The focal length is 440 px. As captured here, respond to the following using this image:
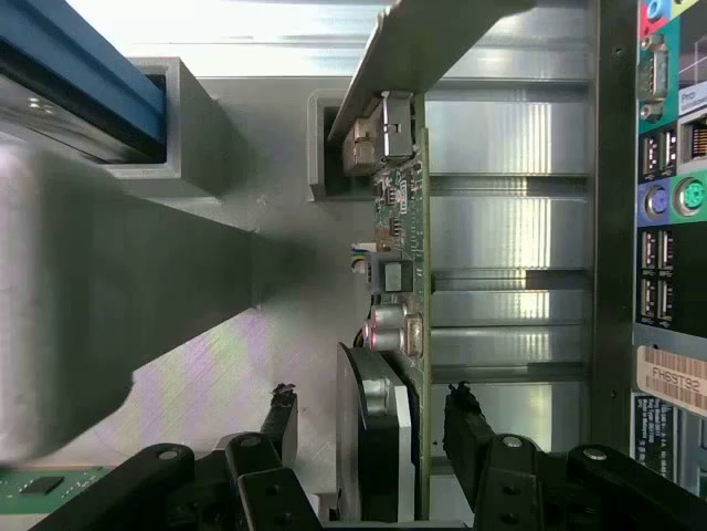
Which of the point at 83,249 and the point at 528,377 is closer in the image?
the point at 83,249

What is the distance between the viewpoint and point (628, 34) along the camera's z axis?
16.1 centimetres

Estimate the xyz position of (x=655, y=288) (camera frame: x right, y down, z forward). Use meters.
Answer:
(0.108, 0.006, 0.154)

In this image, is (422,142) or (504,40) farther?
(504,40)

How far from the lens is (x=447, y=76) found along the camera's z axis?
0.587 ft

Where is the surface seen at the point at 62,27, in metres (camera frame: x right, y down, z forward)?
(-0.059, -0.049, 0.087)

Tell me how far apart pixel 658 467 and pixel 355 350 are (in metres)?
0.14

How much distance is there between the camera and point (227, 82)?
0.17 m

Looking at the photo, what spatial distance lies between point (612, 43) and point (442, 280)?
109mm

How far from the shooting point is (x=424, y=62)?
0.257 ft

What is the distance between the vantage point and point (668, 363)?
0.486 ft

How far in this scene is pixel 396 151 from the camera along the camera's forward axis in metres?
0.10

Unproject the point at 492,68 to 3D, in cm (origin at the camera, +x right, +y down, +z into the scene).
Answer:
(5.8, -8.4, 17.9)

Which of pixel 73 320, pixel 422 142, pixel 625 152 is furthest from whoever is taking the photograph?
pixel 625 152

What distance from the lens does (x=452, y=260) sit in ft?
0.60

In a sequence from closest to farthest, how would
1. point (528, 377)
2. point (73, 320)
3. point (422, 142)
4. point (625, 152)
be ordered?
point (73, 320) → point (422, 142) → point (625, 152) → point (528, 377)

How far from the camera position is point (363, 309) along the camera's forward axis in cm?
17.7

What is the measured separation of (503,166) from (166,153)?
0.13m

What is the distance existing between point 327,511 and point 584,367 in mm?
119

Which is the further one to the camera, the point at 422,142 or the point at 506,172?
the point at 506,172

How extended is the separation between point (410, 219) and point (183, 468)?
76 mm

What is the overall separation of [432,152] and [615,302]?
0.09 metres

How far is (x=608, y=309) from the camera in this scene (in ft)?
0.54
